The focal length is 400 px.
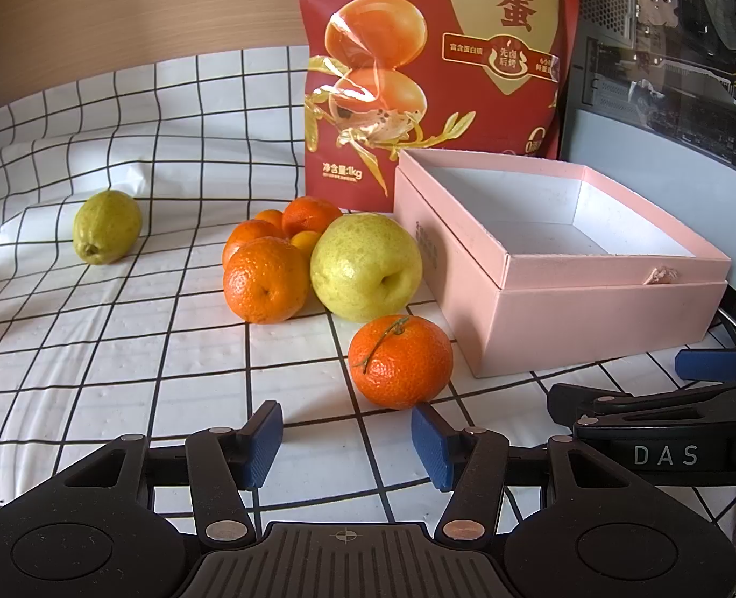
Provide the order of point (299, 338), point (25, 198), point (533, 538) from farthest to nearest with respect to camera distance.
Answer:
point (25, 198), point (299, 338), point (533, 538)

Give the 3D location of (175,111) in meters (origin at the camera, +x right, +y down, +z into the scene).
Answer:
(-0.200, -0.201, 0.357)

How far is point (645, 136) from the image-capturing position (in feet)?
0.907

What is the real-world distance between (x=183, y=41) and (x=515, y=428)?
17.39 inches

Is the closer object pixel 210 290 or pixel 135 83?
pixel 210 290

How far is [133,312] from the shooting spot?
22.8cm

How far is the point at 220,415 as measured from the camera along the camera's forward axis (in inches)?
6.56

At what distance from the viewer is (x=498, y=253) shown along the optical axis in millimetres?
167

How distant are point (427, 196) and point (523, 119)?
157mm

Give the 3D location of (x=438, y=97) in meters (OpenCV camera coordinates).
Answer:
(0.061, -0.172, 0.309)

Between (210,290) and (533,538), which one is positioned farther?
(210,290)

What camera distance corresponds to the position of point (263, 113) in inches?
15.04

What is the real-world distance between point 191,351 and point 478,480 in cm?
17.3

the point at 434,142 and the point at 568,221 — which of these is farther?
the point at 568,221

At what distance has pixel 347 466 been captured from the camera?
5.87 inches

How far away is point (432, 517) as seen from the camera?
0.131 m

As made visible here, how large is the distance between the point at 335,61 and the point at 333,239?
211mm

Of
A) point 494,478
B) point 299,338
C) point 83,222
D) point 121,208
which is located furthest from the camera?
point 121,208

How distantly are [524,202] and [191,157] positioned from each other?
31.6 cm

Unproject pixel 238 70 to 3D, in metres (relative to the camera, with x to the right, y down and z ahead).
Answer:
(-0.129, -0.237, 0.351)

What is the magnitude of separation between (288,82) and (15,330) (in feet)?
1.123

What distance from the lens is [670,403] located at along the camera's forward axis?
10.4 centimetres

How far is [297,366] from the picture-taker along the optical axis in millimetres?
196
